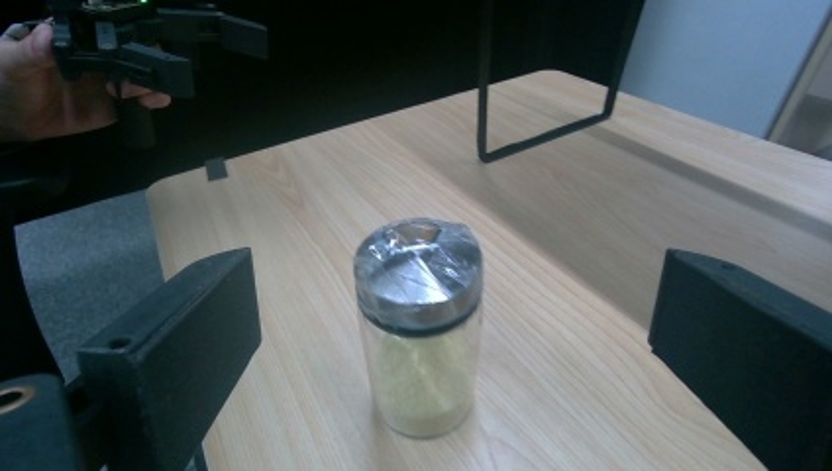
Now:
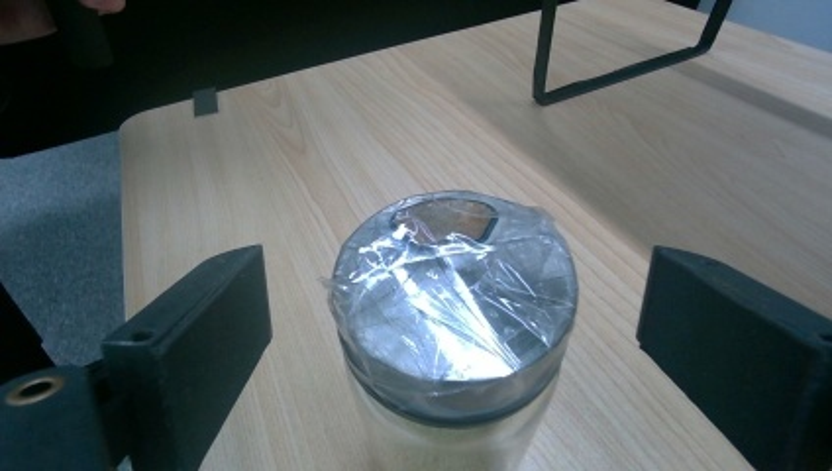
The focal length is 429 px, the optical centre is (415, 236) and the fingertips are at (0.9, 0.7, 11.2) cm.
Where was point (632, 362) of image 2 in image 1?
[550, 336]
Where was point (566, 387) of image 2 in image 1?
[504, 356]
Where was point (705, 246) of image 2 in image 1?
[601, 258]
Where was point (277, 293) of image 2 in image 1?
[292, 308]
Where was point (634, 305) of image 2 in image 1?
[552, 300]
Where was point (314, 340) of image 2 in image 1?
[324, 338]
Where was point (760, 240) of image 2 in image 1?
[641, 252]
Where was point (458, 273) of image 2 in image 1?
[420, 258]
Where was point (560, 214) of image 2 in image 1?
[499, 242]
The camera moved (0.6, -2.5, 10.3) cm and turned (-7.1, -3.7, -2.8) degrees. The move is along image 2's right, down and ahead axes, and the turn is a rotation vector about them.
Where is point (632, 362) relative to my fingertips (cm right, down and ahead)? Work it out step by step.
In image 1: (550, 336)
Lens distortion: small
Without the rotation = (550, 336) rotated by (7.1, 3.7, 2.8) degrees = (574, 290)
Parallax in y = 290 - 362 = -72 px
Pixels from centre = 290 - 236 = 54 px
Depth = (focal length * move down - pixels from centre * move ahead) / parallax = (429 * (-2.5) - 54 * 10.3) / (-72) = (-1072.5 - 556.2) / (-72) = -1628.7 / (-72) = 22.6 cm
Right of the camera = (x - centre x) * depth / focal length = (632 - 415) * 22.6 / 429 = 11.4 cm
Down from the camera = (y - centre y) * depth / focal length = (362 - 236) * 22.6 / 429 = 6.6 cm
From the fingertips = (right, down, depth) - fingertips = (11.4, 6.6, 22.6) - (0.9, 0.7, 11.2) = (10.5, 5.9, 11.4) cm
Between the fingers? no
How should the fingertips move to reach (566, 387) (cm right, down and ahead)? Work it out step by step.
In image 1: (504, 356)
Lens distortion: small
Without the rotation = (504, 356) rotated by (7.1, 3.7, 2.8) degrees = (526, 306)
Parallax in y = 306 - 387 = -81 px
Pixels from centre = 306 - 236 = 70 px
Depth = (focal length * move down - pixels from centre * move ahead) / parallax = (429 * (-2.5) - 70 * 10.3) / (-81) = (-1072.5 - 721) / (-81) = -1793.5 / (-81) = 22.1 cm
Right of the camera = (x - centre x) * depth / focal length = (566 - 415) * 22.1 / 429 = 7.8 cm
Down from the camera = (y - centre y) * depth / focal length = (387 - 236) * 22.1 / 429 = 7.8 cm
From the fingertips = (right, down, depth) - fingertips = (7.8, 7.8, 22.1) - (0.9, 0.7, 11.2) = (6.9, 7.1, 10.9) cm
Between the fingers? no
